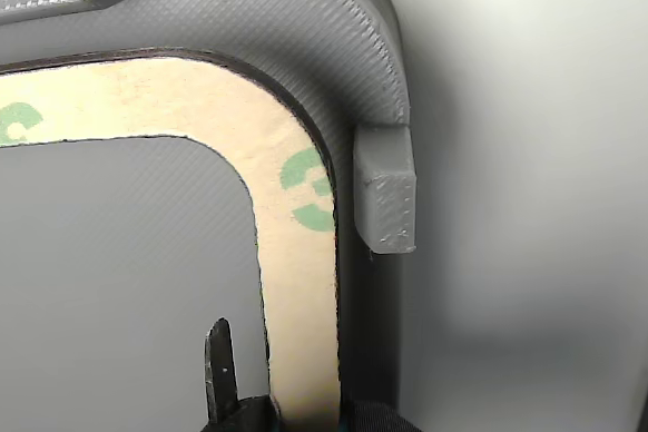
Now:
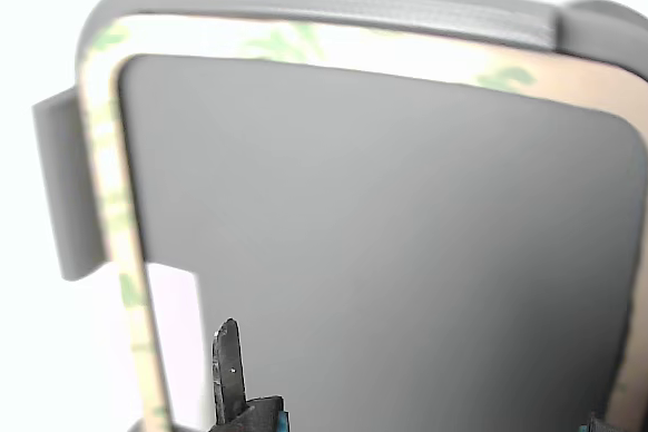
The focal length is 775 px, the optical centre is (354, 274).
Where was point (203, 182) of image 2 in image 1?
out of view
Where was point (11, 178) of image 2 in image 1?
out of view
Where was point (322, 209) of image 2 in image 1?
out of view
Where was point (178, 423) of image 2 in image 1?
out of view
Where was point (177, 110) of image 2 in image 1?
out of view
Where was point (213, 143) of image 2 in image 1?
out of view
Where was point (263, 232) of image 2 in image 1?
out of view
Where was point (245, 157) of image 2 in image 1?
out of view
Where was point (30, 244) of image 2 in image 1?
out of view
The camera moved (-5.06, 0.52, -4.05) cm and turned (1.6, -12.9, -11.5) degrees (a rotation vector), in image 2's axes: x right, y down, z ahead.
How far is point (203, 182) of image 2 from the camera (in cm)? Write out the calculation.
In image 1: out of view, so can't triangulate
Estimated depth ≈ 20.0 cm
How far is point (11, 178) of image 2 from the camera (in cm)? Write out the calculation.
In image 1: out of view, so can't triangulate
Estimated depth ≈ 28.7 cm
